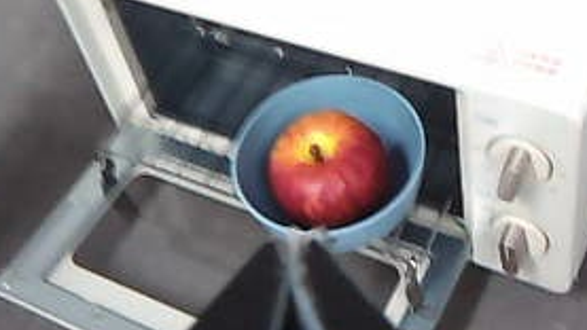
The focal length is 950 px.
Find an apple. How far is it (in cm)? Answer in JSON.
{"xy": [329, 163], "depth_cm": 55.7}
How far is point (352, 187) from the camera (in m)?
0.552
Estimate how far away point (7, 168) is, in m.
0.780
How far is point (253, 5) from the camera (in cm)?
56.9
